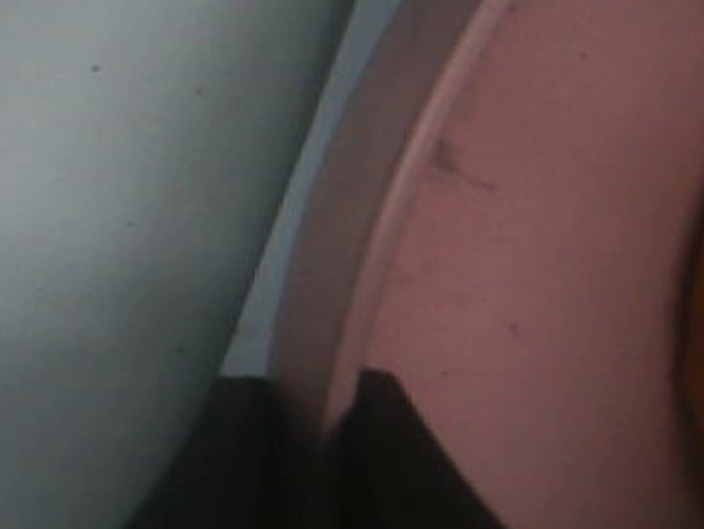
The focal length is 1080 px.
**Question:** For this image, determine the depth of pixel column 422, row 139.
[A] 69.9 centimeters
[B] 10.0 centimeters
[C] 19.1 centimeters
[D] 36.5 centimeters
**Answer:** B

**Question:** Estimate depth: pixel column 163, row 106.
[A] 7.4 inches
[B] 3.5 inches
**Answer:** A

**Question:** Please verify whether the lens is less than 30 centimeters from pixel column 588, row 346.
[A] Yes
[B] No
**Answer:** A

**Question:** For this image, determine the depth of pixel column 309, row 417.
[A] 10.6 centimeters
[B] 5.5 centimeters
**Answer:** A

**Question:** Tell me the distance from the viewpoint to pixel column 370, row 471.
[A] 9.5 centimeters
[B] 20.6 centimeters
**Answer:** A

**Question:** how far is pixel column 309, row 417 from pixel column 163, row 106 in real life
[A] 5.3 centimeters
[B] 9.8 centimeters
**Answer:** B

